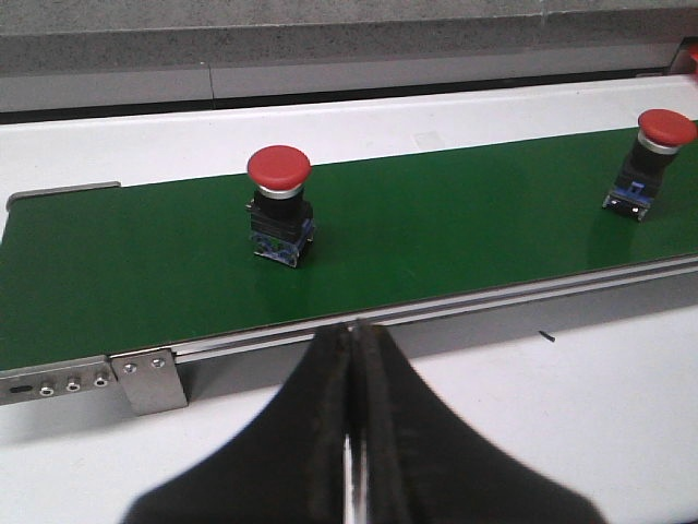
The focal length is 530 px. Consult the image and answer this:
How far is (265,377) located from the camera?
0.378 metres

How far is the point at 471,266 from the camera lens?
1.202 ft

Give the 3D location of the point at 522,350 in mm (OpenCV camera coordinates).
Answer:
(130, 85, 403)

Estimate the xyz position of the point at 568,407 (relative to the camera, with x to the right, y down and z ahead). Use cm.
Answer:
(15.2, 11.8, 37.3)

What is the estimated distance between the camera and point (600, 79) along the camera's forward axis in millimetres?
695

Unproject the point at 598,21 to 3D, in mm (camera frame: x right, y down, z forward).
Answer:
(281, -245, 611)

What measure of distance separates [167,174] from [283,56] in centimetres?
17.5

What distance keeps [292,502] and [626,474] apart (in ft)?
1.180

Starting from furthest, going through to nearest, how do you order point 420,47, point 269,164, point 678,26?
point 678,26
point 420,47
point 269,164

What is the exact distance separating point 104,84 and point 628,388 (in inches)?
21.87

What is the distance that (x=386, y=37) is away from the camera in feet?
1.886

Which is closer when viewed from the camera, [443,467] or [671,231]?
[443,467]

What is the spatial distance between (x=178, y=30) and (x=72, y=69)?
11.4 cm

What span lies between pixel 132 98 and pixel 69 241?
10.51 inches

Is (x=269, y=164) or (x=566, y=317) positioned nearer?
(x=269, y=164)

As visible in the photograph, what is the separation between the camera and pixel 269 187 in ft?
1.018

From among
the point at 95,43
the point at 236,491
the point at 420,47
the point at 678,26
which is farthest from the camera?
the point at 678,26

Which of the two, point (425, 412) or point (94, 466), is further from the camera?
point (94, 466)

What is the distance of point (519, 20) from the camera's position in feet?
1.932

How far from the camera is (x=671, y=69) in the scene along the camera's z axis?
0.709 meters

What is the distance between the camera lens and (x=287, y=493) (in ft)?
0.197

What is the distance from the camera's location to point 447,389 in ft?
1.245

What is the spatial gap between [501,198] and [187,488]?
0.387 metres
